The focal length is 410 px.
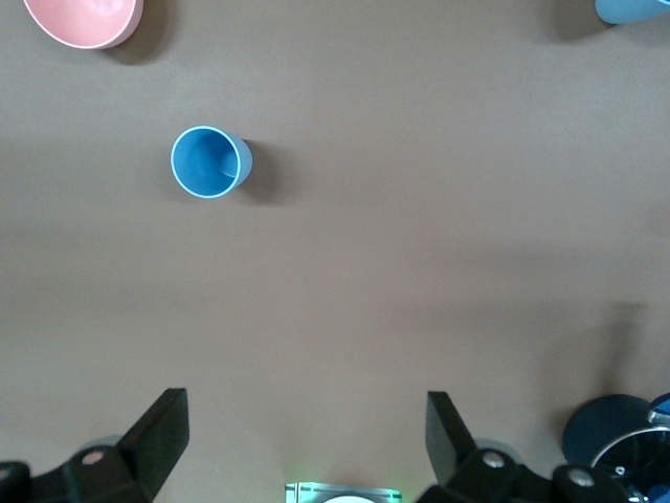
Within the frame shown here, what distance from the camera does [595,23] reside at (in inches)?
19.21

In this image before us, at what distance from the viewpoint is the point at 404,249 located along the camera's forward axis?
0.57m

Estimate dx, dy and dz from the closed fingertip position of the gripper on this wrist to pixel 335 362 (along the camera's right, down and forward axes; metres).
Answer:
(0.007, 0.107, 0.458)

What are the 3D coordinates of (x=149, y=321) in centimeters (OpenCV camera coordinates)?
(-29.0, 10.5, 62.0)

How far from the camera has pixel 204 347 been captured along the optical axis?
0.63 meters

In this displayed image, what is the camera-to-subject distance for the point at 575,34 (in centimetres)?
49.2

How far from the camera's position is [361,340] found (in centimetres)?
61.1

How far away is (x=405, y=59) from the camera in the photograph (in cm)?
50.8

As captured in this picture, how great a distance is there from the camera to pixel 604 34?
49.1 cm

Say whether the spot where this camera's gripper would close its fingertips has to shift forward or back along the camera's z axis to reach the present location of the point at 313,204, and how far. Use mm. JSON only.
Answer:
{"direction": "forward", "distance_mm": 397}

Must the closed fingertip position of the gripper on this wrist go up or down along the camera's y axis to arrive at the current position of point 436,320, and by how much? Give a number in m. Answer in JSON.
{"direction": "down", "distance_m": 0.039}

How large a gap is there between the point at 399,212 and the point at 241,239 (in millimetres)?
226

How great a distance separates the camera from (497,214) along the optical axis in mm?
552

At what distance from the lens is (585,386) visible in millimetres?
612

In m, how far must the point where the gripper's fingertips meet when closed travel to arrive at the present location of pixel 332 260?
0.42

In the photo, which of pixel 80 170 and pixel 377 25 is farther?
pixel 80 170

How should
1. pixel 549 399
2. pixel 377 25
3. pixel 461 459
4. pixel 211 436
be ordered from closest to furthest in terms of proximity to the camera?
pixel 461 459 → pixel 377 25 → pixel 549 399 → pixel 211 436

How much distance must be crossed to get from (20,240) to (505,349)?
74.0cm

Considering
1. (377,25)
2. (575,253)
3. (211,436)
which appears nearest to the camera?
(377,25)

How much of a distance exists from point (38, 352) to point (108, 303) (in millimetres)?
157

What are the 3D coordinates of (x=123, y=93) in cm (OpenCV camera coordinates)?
(-28.6, -21.2, 53.5)

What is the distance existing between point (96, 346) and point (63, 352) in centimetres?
5.9

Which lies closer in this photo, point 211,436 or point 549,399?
point 549,399

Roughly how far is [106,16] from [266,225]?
33.2cm

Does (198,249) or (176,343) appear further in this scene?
(176,343)

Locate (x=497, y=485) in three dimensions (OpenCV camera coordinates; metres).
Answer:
(0.038, 0.055, 0.094)

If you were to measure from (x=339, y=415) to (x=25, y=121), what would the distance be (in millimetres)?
624
